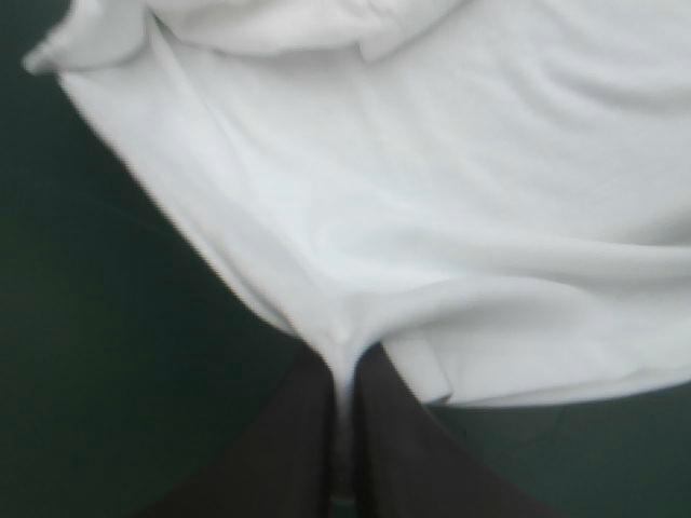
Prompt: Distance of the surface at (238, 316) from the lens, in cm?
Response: 26 cm

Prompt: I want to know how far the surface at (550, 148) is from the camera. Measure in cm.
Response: 26 cm

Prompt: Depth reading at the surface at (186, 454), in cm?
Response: 25 cm

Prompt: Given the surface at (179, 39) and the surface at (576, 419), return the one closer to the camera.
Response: the surface at (576, 419)

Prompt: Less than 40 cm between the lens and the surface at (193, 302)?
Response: yes

